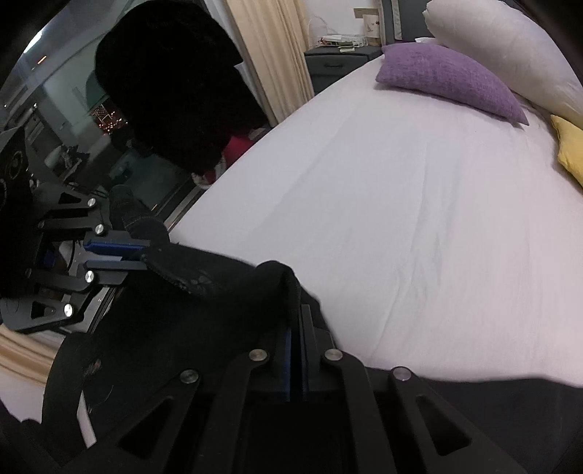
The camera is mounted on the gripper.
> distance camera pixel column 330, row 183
about 280 mm
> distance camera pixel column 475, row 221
about 203 mm
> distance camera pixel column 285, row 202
about 281 mm
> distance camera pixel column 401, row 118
about 324 mm
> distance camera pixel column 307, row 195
about 279 mm
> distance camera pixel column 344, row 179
about 277 mm
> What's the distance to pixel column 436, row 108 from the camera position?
about 328 mm
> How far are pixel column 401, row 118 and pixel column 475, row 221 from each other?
about 239 mm
